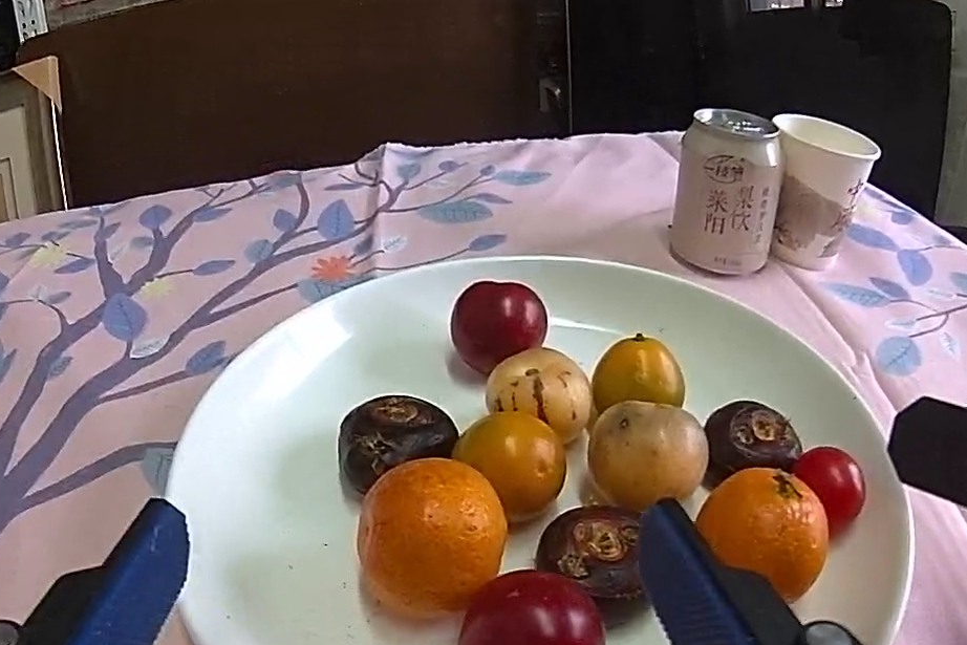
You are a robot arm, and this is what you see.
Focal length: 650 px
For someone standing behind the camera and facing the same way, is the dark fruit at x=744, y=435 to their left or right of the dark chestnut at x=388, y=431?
right
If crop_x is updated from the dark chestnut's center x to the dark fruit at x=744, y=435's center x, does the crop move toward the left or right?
right
